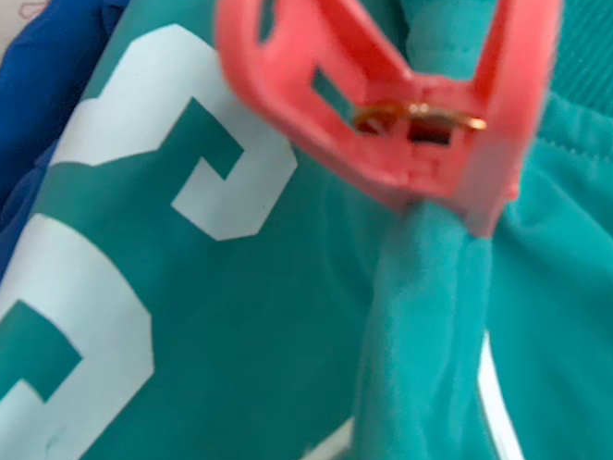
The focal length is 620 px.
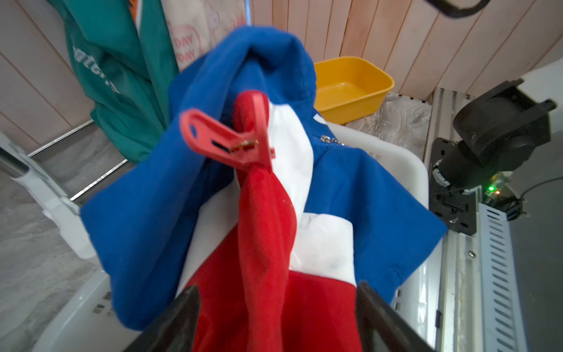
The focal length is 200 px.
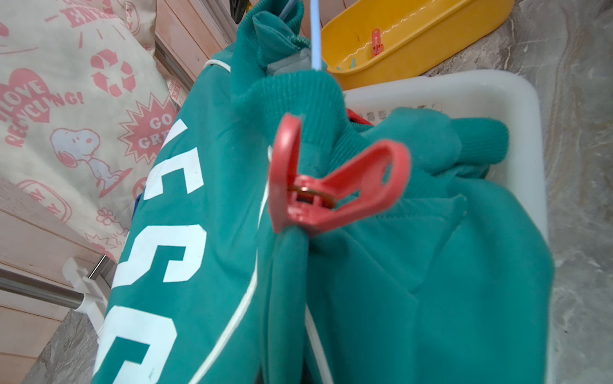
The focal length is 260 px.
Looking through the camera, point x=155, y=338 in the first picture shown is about 13.6 centimetres away.
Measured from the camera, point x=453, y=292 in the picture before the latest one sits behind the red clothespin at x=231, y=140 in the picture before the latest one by 17.4 centimetres.
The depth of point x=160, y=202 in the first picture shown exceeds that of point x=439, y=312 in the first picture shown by 5.7 centimetres.
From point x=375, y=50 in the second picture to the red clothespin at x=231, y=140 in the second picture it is 63.9 centimetres.
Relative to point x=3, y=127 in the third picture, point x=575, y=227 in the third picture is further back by 7.1 centimetres.
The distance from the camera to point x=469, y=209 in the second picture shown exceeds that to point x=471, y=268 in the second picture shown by 4.4 centimetres.
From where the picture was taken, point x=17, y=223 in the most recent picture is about 41.7 centimetres away.
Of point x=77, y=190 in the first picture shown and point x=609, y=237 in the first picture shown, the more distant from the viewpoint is point x=77, y=190 in the first picture shown.
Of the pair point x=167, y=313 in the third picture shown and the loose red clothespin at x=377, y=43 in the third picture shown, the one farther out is the loose red clothespin at x=377, y=43 in the third picture shown.
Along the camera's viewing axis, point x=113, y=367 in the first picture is 13.1 centimetres out.
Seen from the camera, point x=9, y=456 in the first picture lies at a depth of 11.9 centimetres.
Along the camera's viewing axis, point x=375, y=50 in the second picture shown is 55.0 centimetres out.
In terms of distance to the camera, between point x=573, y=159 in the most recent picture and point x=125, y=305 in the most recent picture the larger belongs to point x=573, y=159 in the most recent picture.
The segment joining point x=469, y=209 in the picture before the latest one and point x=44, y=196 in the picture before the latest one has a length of 66.1 centimetres.
